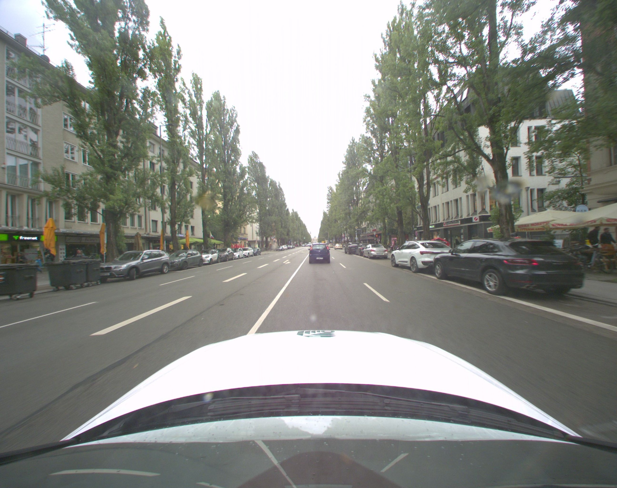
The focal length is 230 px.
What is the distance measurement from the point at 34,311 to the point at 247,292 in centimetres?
579

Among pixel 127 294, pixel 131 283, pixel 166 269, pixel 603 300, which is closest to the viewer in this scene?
pixel 603 300

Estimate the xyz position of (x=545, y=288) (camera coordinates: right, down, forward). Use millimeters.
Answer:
(6685, 1314, 6638)

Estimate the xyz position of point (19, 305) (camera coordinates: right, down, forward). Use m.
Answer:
(-9.59, 2.02, 7.55)

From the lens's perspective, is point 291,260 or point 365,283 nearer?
point 365,283

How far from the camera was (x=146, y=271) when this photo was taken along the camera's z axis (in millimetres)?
14136

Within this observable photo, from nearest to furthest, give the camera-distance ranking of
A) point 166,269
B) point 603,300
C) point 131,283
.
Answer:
point 603,300, point 131,283, point 166,269

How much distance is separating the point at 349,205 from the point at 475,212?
44152 mm

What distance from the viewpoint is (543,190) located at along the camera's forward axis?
24508 mm

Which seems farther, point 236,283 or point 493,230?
point 493,230

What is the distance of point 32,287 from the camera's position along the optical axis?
8874 millimetres

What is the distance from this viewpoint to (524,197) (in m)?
24.2

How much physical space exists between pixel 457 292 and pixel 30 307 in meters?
12.9

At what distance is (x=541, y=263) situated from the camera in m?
5.74

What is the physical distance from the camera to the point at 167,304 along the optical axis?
6.26m

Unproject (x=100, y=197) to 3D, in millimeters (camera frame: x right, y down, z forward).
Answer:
(-16977, -3571, 18472)

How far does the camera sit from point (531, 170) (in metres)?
9.00

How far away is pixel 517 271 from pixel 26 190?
102 ft

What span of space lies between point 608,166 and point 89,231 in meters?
40.9

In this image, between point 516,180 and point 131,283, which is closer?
point 131,283

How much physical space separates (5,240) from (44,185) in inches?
208

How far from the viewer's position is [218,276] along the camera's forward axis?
12531 mm

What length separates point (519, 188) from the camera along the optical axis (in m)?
24.2
